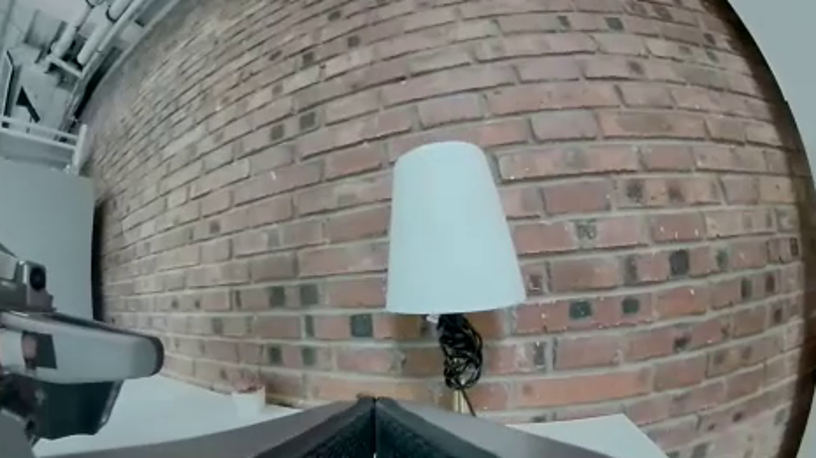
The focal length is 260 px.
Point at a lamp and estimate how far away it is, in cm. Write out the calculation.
Position in the image: (453, 230)
Edges: (388, 278), (520, 278)
Apparent span = 520 - 388 = 132 px
Actual span ≈ 13.4 cm
Depth = focal length · actual span / apparent span = 260 · 13.4 / 132 = 26.4 cm
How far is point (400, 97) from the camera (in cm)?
43.6
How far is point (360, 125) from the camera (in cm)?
46.1
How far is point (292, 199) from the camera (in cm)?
50.6
